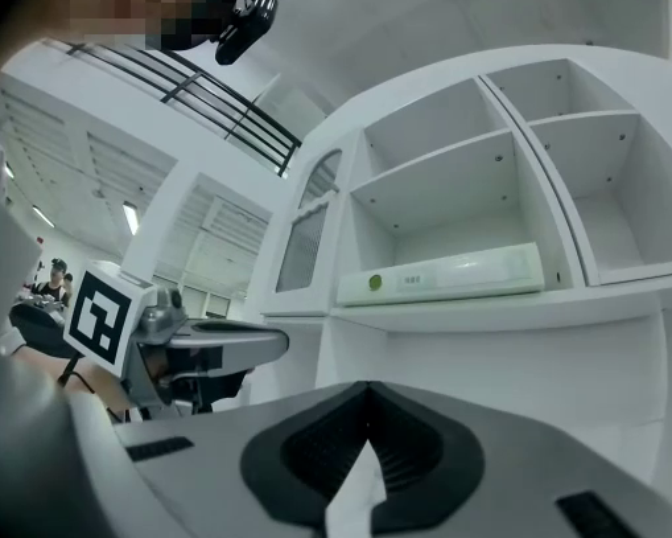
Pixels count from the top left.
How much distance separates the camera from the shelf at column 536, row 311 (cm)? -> roughly 18 cm
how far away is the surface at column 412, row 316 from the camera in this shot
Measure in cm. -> roughly 29 cm
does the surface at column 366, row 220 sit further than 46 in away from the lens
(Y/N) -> N
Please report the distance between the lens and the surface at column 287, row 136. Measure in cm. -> roughly 239 cm
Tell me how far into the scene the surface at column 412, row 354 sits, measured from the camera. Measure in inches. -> roughly 18 in
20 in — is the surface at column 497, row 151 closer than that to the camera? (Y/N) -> Y
